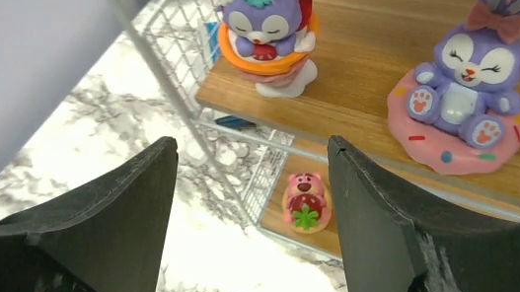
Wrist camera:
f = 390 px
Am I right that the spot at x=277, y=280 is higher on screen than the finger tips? No.
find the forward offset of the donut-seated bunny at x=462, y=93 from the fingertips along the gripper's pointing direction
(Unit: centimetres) 2.9 cm.
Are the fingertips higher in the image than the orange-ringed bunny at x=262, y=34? No.
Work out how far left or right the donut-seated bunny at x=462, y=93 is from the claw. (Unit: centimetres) 9.3 cm right.
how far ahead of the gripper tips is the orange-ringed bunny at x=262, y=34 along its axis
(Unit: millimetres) 54 mm.
